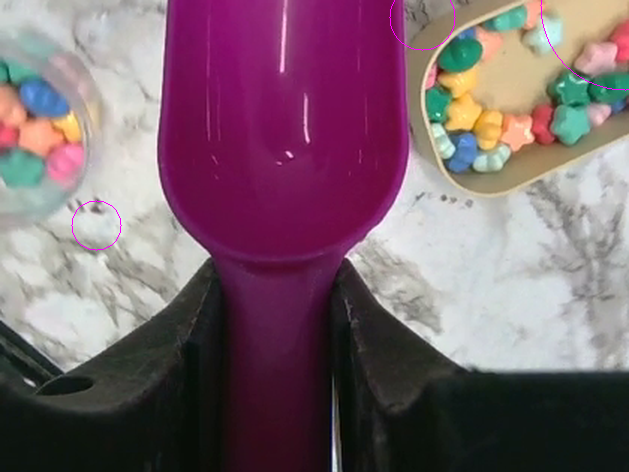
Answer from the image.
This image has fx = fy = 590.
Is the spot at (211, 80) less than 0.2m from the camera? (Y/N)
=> Y
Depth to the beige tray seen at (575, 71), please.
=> 0.344m
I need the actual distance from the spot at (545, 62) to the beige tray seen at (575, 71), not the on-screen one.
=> 0.019m
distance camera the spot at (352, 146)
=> 0.141m
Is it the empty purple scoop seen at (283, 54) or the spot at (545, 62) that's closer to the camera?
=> the empty purple scoop seen at (283, 54)
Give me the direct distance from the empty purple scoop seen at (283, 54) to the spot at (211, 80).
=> 0.020m
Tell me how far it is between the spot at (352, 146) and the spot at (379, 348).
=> 0.064m
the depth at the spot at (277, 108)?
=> 0.147m
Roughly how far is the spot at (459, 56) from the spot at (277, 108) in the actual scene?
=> 0.188m
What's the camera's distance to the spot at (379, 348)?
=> 0.090m
